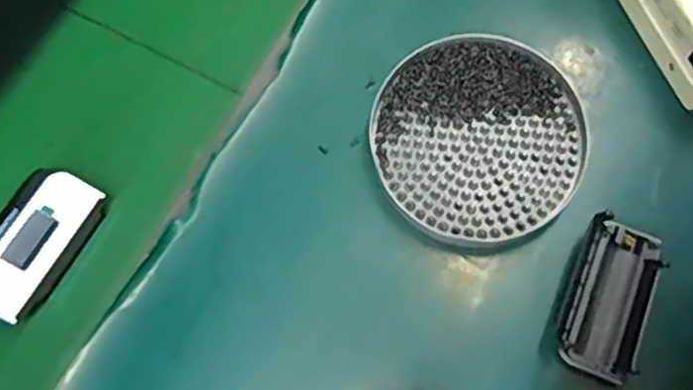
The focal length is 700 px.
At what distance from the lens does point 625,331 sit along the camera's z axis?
34.6 cm

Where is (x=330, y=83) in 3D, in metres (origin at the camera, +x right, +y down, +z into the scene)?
(-0.009, -0.063, 0.392)

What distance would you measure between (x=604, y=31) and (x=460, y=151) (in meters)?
0.12

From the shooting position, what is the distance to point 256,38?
427 millimetres

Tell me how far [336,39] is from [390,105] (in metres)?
0.06

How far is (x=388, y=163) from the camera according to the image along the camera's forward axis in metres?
0.37

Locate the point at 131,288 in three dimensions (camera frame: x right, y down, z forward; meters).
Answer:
(-0.107, 0.046, 0.368)

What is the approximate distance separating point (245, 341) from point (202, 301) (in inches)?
1.19

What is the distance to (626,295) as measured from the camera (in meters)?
0.35

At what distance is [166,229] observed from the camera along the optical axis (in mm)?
378

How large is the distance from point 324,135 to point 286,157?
0.96 inches

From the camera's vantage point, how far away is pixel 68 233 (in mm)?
378

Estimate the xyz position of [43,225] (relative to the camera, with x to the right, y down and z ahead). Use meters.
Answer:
(-0.153, 0.014, 0.373)

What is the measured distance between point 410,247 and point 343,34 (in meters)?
0.13

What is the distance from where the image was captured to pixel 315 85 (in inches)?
15.35

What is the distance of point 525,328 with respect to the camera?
1.188ft

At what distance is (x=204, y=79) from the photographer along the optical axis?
16.29 inches

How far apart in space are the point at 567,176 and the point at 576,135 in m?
0.02
